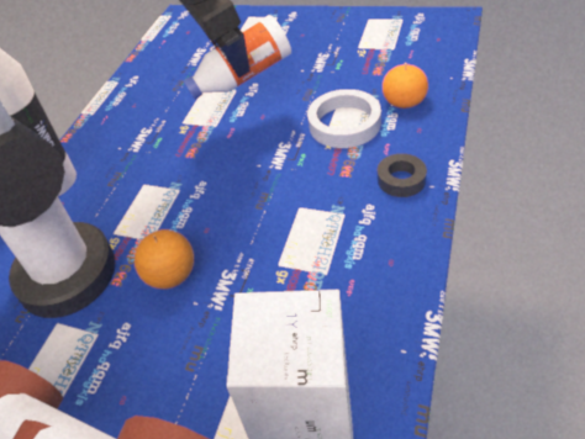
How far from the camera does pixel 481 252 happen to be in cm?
169.0

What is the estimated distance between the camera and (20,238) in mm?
573

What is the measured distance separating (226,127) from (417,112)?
0.27 meters

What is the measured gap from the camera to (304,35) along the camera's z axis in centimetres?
98.2

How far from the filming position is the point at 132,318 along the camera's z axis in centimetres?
63.5

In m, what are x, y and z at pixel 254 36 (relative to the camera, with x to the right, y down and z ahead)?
(-0.049, -0.239, 0.724)

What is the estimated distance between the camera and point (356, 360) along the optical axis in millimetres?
580

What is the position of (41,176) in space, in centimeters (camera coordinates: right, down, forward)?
(-24.4, -4.1, 52.9)

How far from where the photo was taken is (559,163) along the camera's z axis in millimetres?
1879

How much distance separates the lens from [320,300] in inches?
14.68

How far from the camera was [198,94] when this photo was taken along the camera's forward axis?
0.74 m

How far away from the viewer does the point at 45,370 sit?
0.60m

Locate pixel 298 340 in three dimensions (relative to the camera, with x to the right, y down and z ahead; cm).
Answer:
(0.2, 7.3, 35.6)
